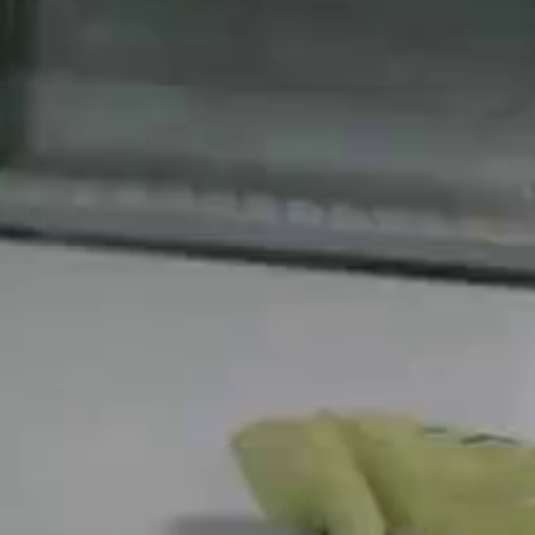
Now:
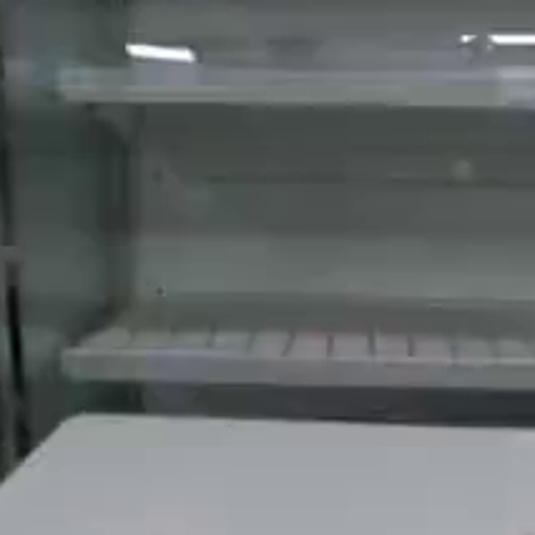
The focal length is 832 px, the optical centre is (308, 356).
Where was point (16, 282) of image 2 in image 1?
out of view
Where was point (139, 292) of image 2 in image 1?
[33, 139]
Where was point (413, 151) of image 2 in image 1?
[342, 5]
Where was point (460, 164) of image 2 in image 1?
[392, 24]
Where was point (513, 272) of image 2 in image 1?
[438, 147]
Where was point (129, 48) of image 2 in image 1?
out of view
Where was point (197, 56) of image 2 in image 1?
out of view
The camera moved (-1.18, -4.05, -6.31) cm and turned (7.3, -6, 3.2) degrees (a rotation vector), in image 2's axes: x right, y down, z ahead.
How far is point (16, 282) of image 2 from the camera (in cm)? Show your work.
Same point in image 1: out of view, so can't triangulate
Depth by eye ≈ 99.9 cm
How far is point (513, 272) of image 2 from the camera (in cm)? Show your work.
Same point in image 1: (438, 147)
Lens distortion: small
Without the rotation = (438, 147) rotated by (-7.3, 6, -3.2) degrees = (516, 244)
Parallax in y = 244 - 272 = -28 px
Pixels from centre = 244 - 356 = -112 px
Depth = (focal length * move down - pixels from centre * move ahead) / parallax = (832 * (-4.05) - (-112) * (-6.31)) / (-28) = (-3369.6 - 706.72) / (-28) = -4076.32 / (-28) = 145.6 cm
